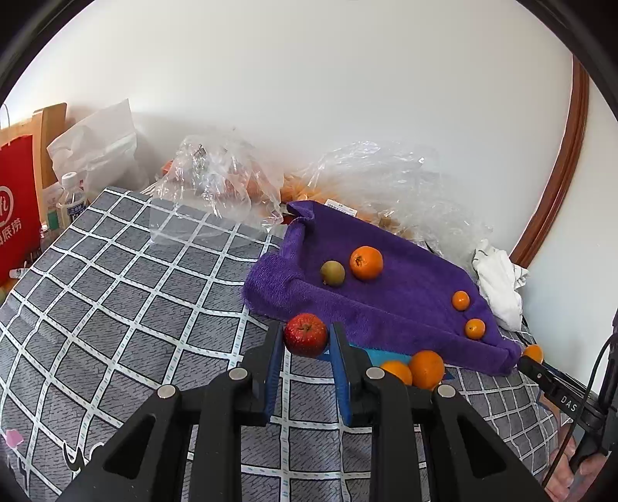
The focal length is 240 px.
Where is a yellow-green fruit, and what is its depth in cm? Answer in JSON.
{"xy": [333, 272], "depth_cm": 25.3}
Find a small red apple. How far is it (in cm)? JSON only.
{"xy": [305, 335], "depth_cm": 10.8}
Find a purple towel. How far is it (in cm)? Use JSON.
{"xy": [396, 316], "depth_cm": 20.7}
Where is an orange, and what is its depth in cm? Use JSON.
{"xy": [398, 368], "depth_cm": 17.4}
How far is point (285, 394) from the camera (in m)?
0.15
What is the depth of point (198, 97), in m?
0.36
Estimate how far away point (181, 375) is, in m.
0.14
